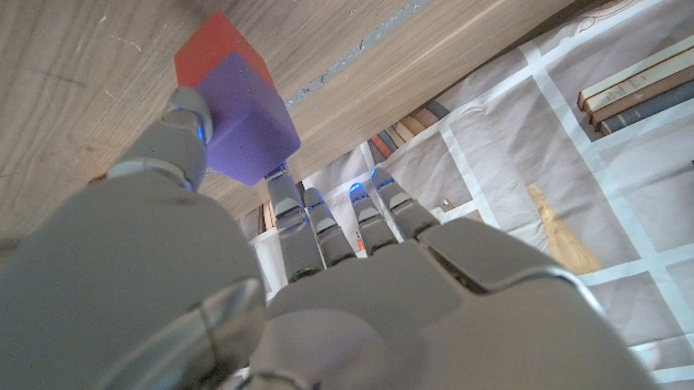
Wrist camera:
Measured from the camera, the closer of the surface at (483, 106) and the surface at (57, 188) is the surface at (57, 188).
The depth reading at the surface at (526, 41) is 0.421 meters.
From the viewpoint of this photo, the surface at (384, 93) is 0.405 meters away.
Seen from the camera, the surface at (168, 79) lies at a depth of 0.223 meters.
